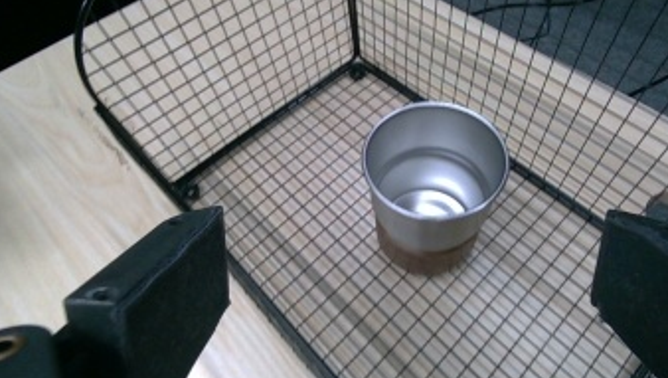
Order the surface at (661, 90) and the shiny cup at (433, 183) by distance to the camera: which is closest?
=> The shiny cup at (433, 183) is nearer the lens.
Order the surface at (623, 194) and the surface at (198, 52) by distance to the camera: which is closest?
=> The surface at (623, 194) is nearer the lens.
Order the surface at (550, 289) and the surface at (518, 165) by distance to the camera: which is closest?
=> The surface at (550, 289) is nearer the lens.
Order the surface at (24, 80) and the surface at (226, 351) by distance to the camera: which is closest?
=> The surface at (226, 351) is nearer the lens.
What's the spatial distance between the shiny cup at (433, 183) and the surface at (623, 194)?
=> The distance is about 0.134 metres.
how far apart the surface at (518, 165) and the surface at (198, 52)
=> I'd say 0.325 metres.
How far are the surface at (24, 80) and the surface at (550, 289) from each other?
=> 0.512 metres or so.
